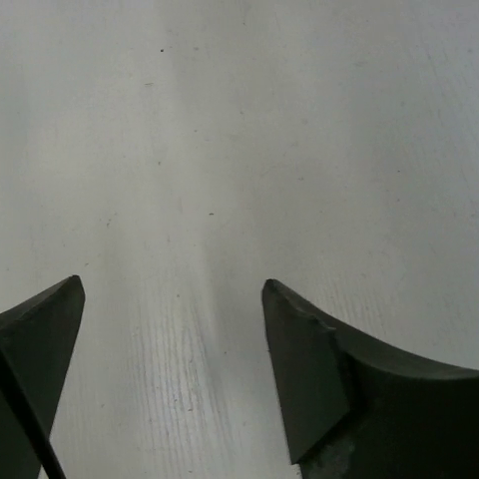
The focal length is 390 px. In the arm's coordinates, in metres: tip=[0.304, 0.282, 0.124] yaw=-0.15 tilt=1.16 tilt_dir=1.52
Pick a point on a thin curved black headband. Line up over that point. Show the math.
Thin curved black headband: pixel (10, 386)
Where the gripper would land: (214, 314)
Error right in the image ≈ -0.023 m
Error up in the image ≈ -0.032 m
Image right, in the arm's axes = (cos(yaw), sin(yaw)) = (cos(-0.15), sin(-0.15)) = (0.989, -0.149)
Image up, in the arm's axes = (-sin(yaw), cos(yaw)) = (0.149, 0.989)
Move = error right × image right + error up × image up = -0.023 × (0.989, -0.149) + (-0.032) × (0.149, 0.989) = (-0.028, -0.028) m
Target = tip + move = (0.304, 0.282) + (-0.028, -0.028) = (0.276, 0.254) m
Length of the move = √((-0.028)² + (-0.028)²) = 0.040 m
Lined up already (within 0.02 m)? 0.040 ≥ 0.02, so no
